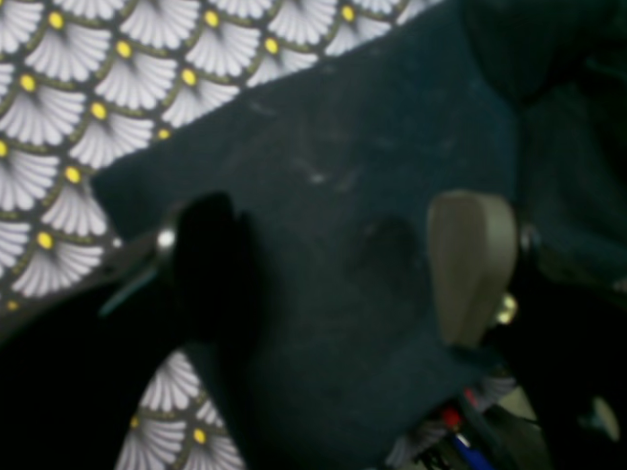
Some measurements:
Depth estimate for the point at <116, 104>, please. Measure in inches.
6.0 in
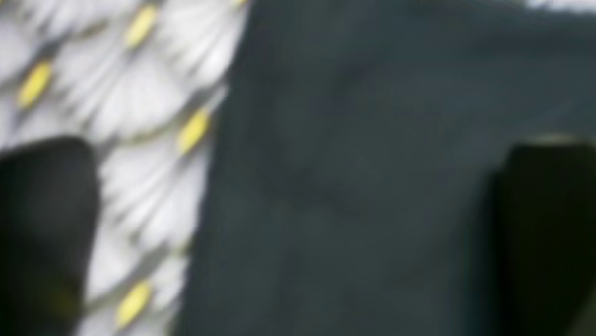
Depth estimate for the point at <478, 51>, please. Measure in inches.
5.3 in
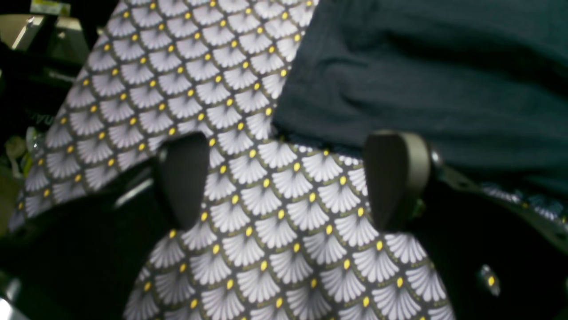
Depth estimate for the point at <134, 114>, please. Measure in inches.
8.7 in
